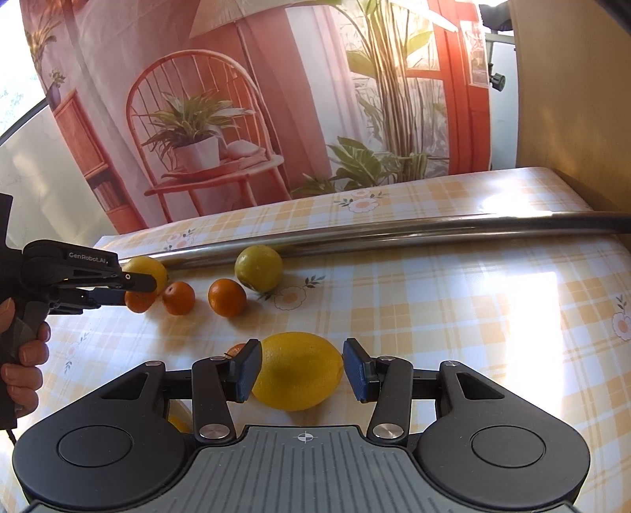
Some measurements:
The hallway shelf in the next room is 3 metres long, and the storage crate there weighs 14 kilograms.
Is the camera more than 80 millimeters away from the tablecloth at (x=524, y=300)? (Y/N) Y
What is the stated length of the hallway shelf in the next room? The hallway shelf is stated to be 3 metres long.
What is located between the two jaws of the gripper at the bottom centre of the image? A large yellow fruit, resembling a lemon, is located between the two jaws.
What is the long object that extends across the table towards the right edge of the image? It is a shiny metal pole or tube.
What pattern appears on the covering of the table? The covering has a pale yellow and white checked pattern with small floral motifs.
